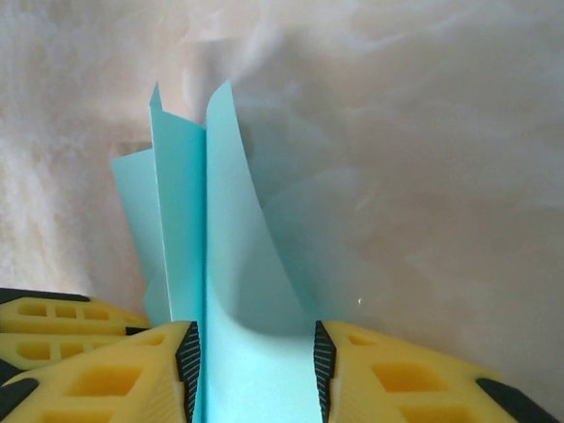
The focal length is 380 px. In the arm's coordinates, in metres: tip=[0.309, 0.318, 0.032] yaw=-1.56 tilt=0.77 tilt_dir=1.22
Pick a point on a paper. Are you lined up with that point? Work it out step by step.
Paper: at (256, 325)
Going straight down, the gripper lands at: (305, 308)
Offset right in the picture ≈ -0.016 m
Offset up in the picture ≈ -0.010 m
Picture right, in the arm's axes = (cos(yaw), sin(yaw)) = (cos(-1.56), sin(-1.56)) = (0.011, -1.000)
Picture up, in the arm's axes = (-sin(yaw), cos(yaw)) = (1.000, 0.011)
Move = offset right × picture right + offset up × picture up = -0.016 × (0.011, -1.000) + (-0.010) × (1.000, 0.011) = (-0.010, 0.016) m
Goal = tip + move = (0.309, 0.318) + (-0.010, 0.016) = (0.299, 0.334) m
Length of the move = √((-0.010)² + 0.016²) = 0.019 m
Lined up (within 0.02 m)? 0.019 < 0.02, so yes
